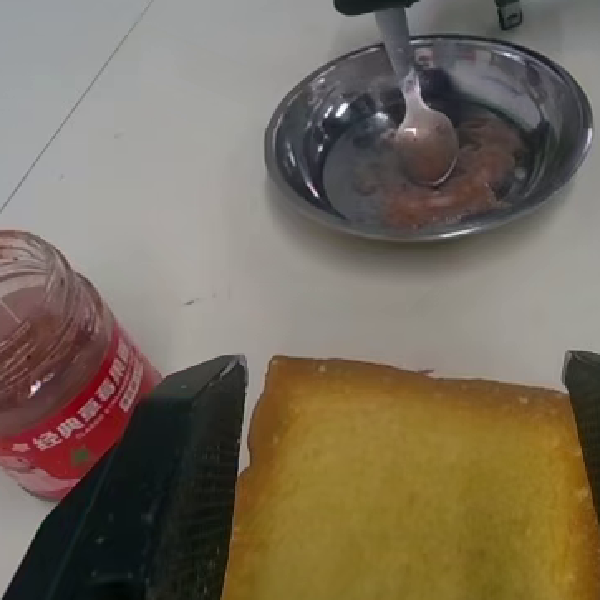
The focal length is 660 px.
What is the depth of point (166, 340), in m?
0.26
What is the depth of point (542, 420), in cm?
18.8
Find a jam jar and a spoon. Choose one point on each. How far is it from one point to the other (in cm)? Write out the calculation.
Jam jar: pixel (5, 345), depth ≈ 16.4 cm
Spoon: pixel (425, 140), depth ≈ 29.3 cm
Offset across the image ≈ 14.8 cm
Depth offset = 29.3 − 16.4 = 12.9 cm
Distance = √(offset across the image² + depth offset²) = √(14.8² + 12.9²) = 19.6 cm
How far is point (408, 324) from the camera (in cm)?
24.4
